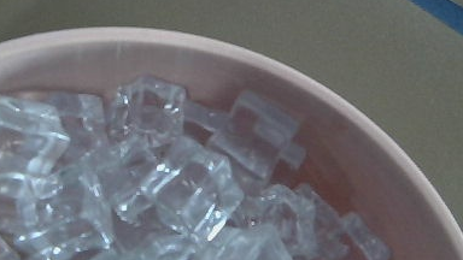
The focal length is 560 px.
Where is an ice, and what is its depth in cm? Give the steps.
Position in the image: (193, 191)
Edges: (160, 163), (228, 217)
Apparent size = √((228 − 160)² + (217 − 163)²) = 87 px
Real size ≈ 2.7 cm
Depth = focal length × real size / apparent size = 560 × 2.7 / 87 = 17.4 cm
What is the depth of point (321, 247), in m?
0.188
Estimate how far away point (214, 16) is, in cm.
24.0
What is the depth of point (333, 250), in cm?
19.1
